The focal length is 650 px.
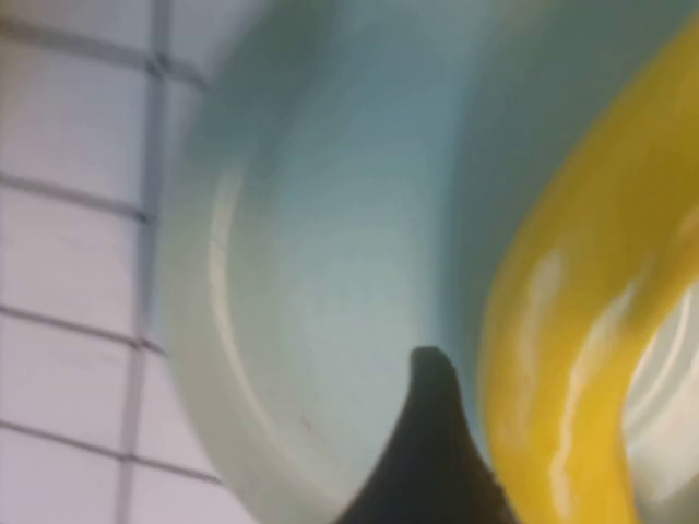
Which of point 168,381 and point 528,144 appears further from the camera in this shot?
point 168,381

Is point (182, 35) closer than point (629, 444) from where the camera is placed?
Yes

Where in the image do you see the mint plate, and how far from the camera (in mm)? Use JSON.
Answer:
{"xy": [306, 273], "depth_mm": 187}

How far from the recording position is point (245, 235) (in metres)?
0.18

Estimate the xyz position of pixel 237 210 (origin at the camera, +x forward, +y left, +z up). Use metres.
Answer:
(0.181, 0.028, 0.016)

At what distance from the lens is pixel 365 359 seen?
195 millimetres

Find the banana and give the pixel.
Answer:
(568, 360)

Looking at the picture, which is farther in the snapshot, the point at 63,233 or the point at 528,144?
the point at 63,233

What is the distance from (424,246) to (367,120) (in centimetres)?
3.8

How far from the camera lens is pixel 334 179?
0.581ft

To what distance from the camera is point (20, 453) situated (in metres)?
0.22

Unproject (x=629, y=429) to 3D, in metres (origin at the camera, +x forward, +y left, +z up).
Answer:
(0.191, -0.083, -0.046)

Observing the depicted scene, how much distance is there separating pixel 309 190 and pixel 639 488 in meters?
0.13

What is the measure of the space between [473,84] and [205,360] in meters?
0.11

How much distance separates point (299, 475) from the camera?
20.3 cm

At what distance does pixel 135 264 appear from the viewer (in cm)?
19.5

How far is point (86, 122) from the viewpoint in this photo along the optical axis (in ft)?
0.60

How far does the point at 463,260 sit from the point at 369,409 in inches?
2.16

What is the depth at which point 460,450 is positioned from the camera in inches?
3.20
